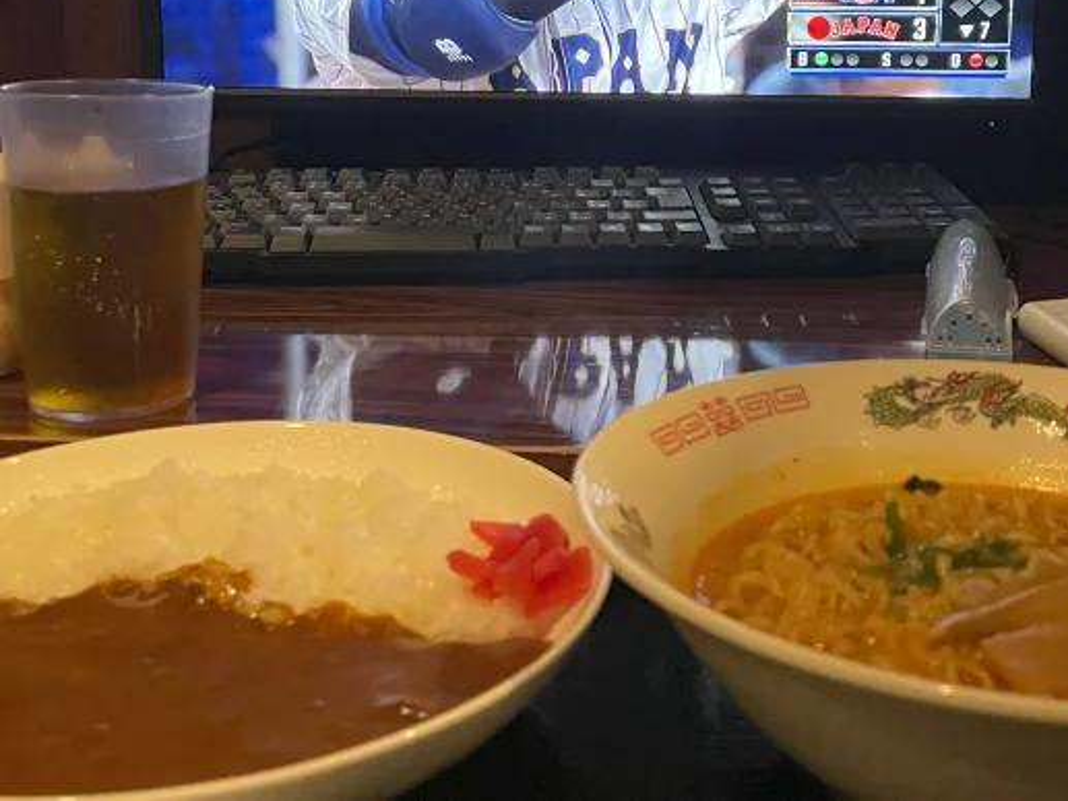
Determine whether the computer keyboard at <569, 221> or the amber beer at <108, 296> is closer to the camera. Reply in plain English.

The amber beer is closer to the camera.

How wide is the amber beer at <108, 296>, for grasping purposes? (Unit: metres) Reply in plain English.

roughly 0.072 m

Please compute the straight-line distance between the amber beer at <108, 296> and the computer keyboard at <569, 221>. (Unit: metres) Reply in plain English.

I get 0.256 m.

